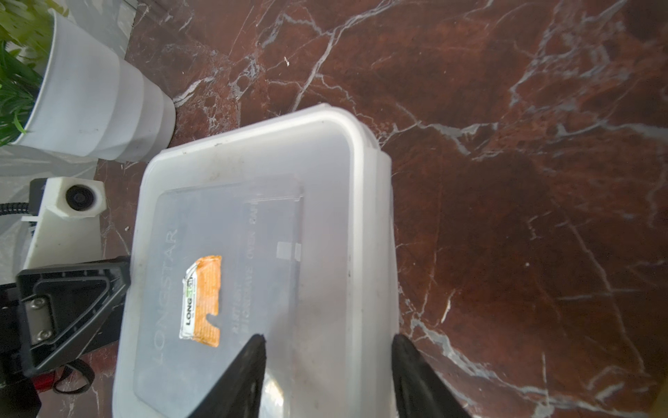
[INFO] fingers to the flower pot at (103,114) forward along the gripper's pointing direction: 7 inches
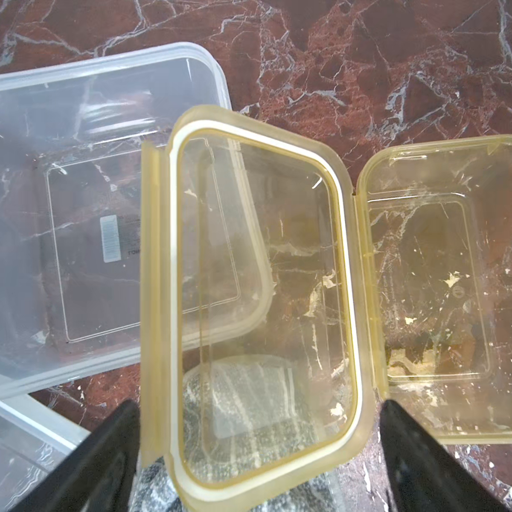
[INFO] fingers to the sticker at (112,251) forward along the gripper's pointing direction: 6 inches
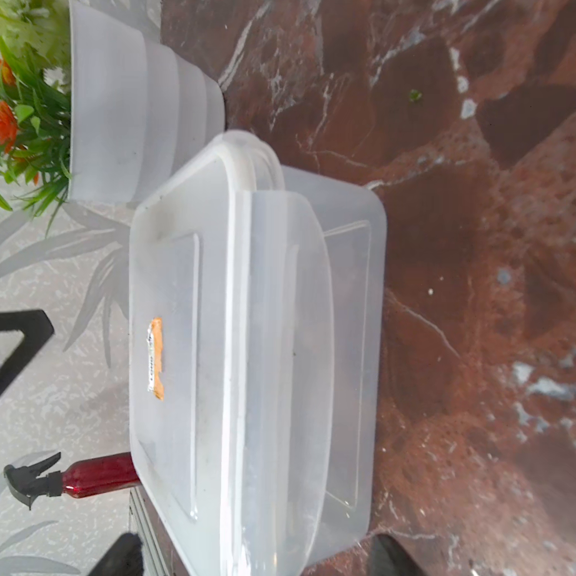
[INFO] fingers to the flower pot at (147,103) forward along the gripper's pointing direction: 10 inches
